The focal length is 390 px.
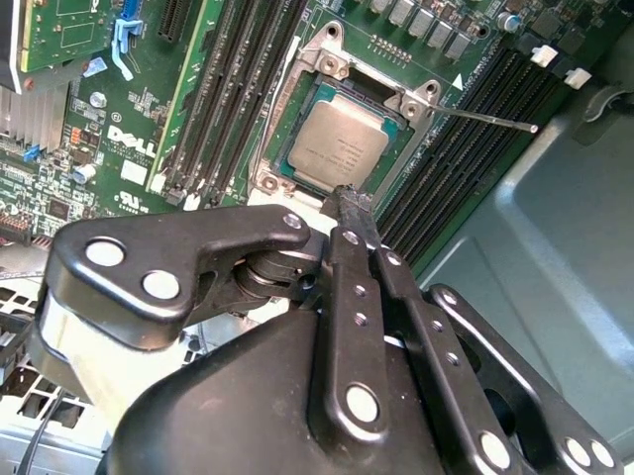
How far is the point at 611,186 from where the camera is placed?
0.526ft

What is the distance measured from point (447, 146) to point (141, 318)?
185mm

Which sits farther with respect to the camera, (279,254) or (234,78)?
(234,78)

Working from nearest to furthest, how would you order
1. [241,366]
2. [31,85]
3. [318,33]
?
[241,366], [31,85], [318,33]

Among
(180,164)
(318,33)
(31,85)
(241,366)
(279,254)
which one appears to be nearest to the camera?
(241,366)

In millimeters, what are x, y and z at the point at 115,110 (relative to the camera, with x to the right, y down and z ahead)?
(-104, -65, 202)

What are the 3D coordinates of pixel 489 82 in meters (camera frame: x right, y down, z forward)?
(0.085, -0.074, 0.189)

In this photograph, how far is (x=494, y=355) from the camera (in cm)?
10.2

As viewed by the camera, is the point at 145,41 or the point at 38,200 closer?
the point at 145,41

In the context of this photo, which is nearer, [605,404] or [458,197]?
[605,404]

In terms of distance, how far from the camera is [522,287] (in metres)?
0.176

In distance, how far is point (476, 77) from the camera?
19.0cm

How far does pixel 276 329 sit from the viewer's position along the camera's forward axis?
0.255ft

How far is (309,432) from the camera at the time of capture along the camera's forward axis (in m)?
0.060

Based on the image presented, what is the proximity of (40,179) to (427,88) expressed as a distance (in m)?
0.221

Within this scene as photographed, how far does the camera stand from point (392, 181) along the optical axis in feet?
0.726

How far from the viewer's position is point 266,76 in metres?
0.190

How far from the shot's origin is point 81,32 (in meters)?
0.145

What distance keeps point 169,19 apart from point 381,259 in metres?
0.142

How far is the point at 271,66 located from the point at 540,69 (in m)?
0.128

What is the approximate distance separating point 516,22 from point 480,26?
1.5cm

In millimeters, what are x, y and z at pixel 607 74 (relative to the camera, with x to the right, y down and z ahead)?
(136, -75, 181)
